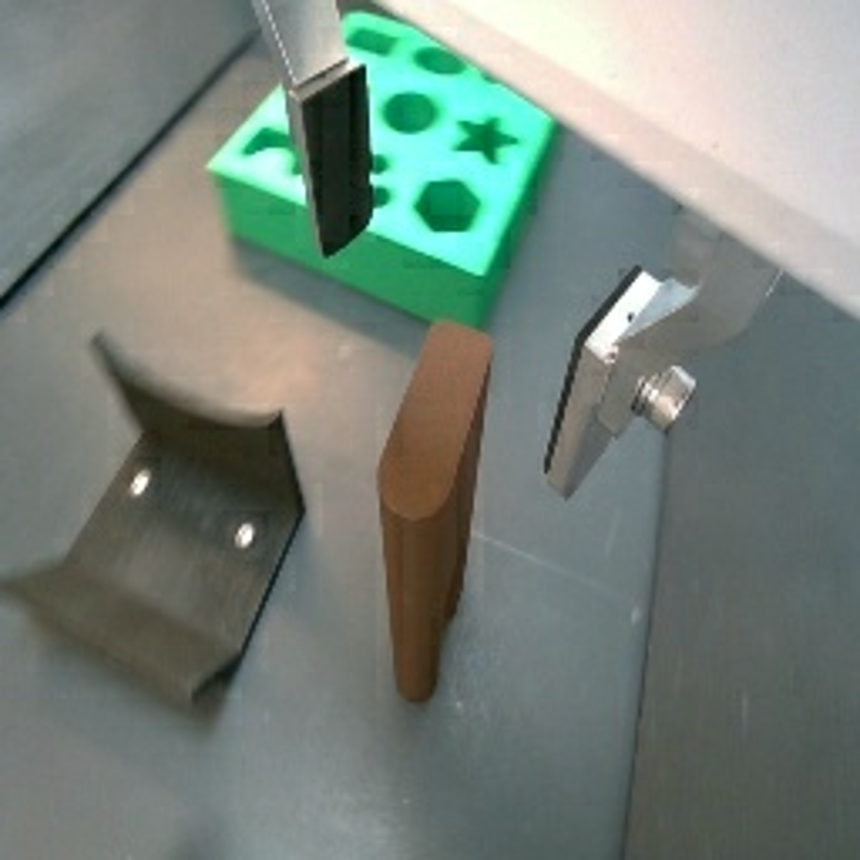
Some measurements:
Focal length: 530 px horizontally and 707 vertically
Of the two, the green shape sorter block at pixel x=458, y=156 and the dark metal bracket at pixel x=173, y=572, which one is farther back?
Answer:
The green shape sorter block
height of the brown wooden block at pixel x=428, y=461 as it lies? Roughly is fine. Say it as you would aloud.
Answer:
Six inches
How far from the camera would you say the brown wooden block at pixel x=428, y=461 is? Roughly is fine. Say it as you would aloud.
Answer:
Six inches
